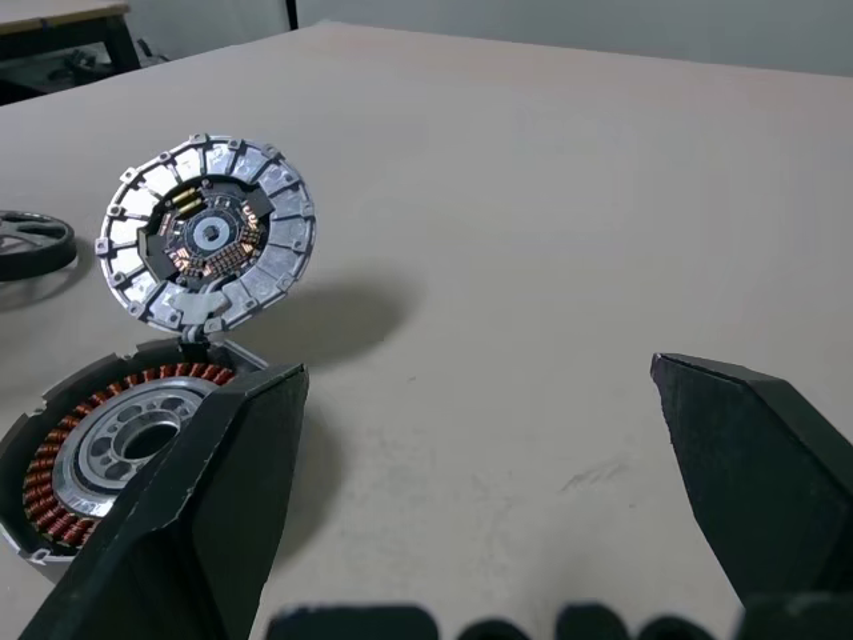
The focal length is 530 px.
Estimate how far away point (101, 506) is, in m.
0.158
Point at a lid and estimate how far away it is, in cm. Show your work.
Position in the image: (205, 240)
Edge pixels: (110, 285), (303, 184)
Apparent size = √((303 − 110)² + (285 − 184)²) = 218 px
Physical size ≈ 8.7 cm
Distance from the camera = focal length × physical size / apparent size = 530 × 8.7 / 218 = 21.2 cm
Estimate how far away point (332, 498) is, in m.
0.176
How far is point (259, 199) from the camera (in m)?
0.219
